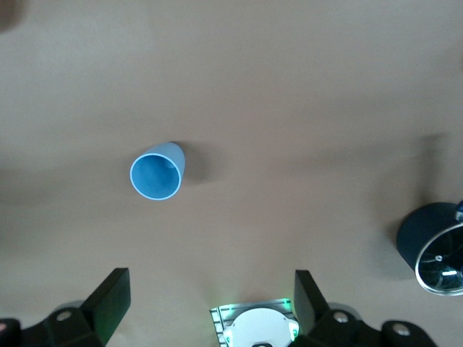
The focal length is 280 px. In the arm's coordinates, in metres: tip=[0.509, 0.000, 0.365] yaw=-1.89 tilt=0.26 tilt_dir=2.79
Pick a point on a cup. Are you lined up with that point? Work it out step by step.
Cup: pixel (156, 171)
Going straight down, the gripper lands at: (226, 133)
Gap right in the picture ≈ -0.124 m
Gap up in the picture ≈ -0.059 m
Picture right, in the arm's axes = (cos(yaw), sin(yaw)) = (cos(-1.89), sin(-1.89)) = (-0.314, -0.949)
Picture up, in the arm's axes = (-sin(yaw), cos(yaw)) = (0.949, -0.314)
Move = gap right × picture right + gap up × picture up = -0.124 × (-0.314, -0.949) + (-0.059) × (0.949, -0.314) = (-0.017, 0.136) m
New position = tip + move = (0.509, 0.000) + (-0.017, 0.136) = (0.492, 0.136) m
Distance to move = √((-0.017)² + 0.136²) = 0.137 m
Lined up (within 0.02 m)? 0.137 ≥ 0.02, so no
